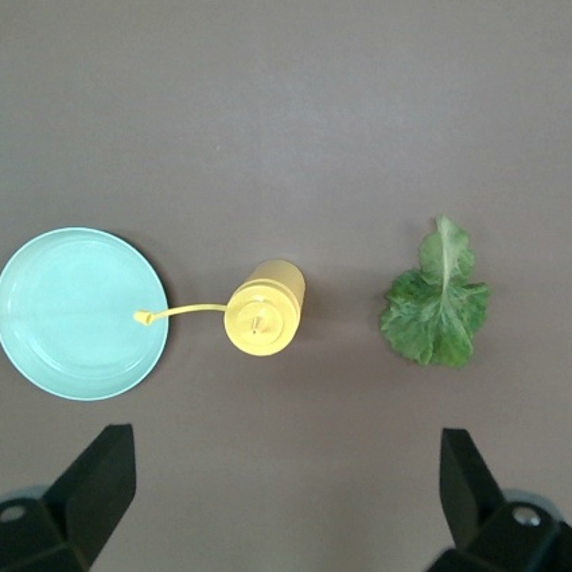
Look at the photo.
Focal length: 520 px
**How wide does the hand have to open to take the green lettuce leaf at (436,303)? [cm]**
10.6 centimetres.

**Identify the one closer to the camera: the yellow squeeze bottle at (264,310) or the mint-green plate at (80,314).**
The yellow squeeze bottle.

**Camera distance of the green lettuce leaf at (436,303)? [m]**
0.584 metres.

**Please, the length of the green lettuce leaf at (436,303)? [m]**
0.160 metres.

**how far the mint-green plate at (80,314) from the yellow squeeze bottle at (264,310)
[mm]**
293 millimetres.

